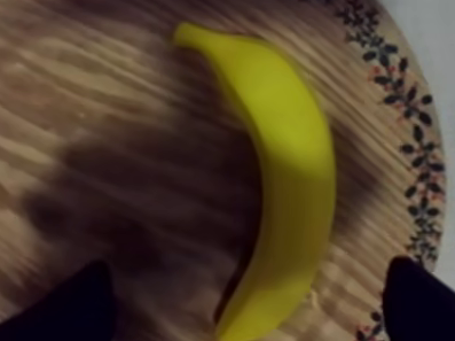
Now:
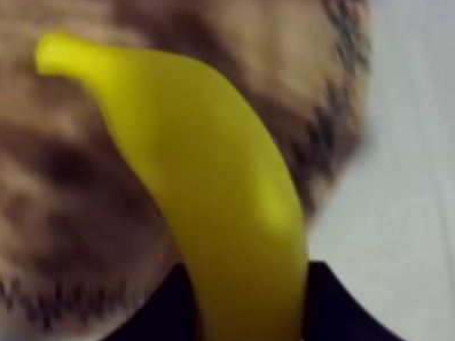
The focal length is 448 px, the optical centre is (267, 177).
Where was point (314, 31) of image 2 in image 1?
[396, 228]
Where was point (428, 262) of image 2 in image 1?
out of view
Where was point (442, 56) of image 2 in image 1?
out of view
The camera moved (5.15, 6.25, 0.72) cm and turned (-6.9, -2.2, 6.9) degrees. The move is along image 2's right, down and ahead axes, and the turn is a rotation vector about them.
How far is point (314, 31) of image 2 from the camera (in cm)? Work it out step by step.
Match in image 1: (396, 228)
Lens distortion: too large to triangulate
Depth by eye ≈ 20.9 cm
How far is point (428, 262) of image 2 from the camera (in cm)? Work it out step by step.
Match in image 1: out of view, so can't triangulate
Depth by eye ≈ 27.2 cm
